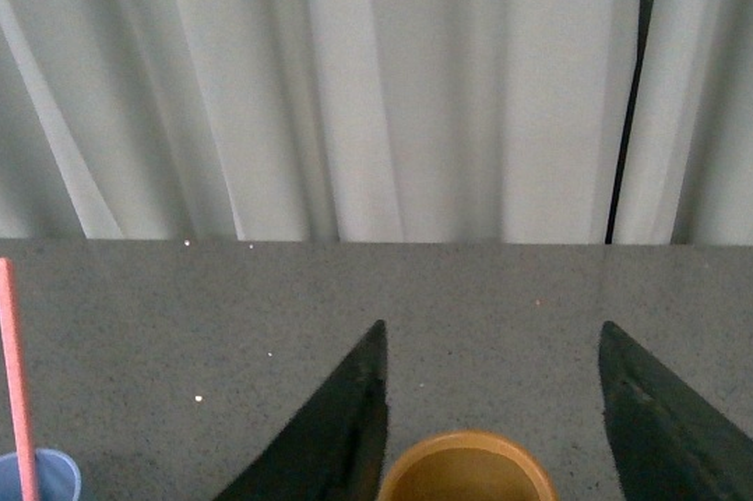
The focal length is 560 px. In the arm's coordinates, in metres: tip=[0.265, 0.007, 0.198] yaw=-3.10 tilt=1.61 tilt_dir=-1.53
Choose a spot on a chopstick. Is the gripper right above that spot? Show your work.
Chopstick: pixel (16, 394)
Where the gripper would land: below the picture
Offset right in the picture ≈ -0.237 m
Offset up in the picture ≈ 0.132 m
Picture right, in the arm's axes = (cos(yaw), sin(yaw)) = (cos(-3.10), sin(-3.10)) = (-0.999, -0.042)
Picture up, in the arm's axes = (-sin(yaw), cos(yaw)) = (0.042, -0.999)
Move = offset right * picture right + offset up * picture up = -0.237 * (-0.999, -0.042) + 0.132 * (0.042, -0.999) = (0.242, -0.122) m
Goal = tip + move = (0.265, 0.007) + (0.242, -0.122) = (0.507, -0.115) m
Length of the move = sqrt(0.242^2 + (-0.122)^2) = 0.271 m
Lined up (within 0.02 m)? 0.271 >= 0.02, so no
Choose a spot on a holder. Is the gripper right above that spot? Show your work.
Holder: pixel (468, 489)
Where the gripper would land: below the picture
Offset right in the picture ≈ 0.001 m
Offset up in the picture ≈ 0.112 m
Picture right, in the arm's axes = (cos(yaw), sin(yaw)) = (cos(-3.10), sin(-3.10)) = (-0.999, -0.042)
Picture up, in the arm's axes = (-sin(yaw), cos(yaw)) = (0.042, -0.999)
Move = offset right * picture right + offset up * picture up = 0.001 * (-0.999, -0.042) + 0.112 * (0.042, -0.999) = (0.004, -0.112) m
Goal = tip + move = (0.265, 0.007) + (0.004, -0.112) = (0.269, -0.105) m
Length of the move = sqrt(0.004^2 + (-0.112)^2) = 0.112 m
Lined up (within 0.02 m)? 0.112 >= 0.02, so no
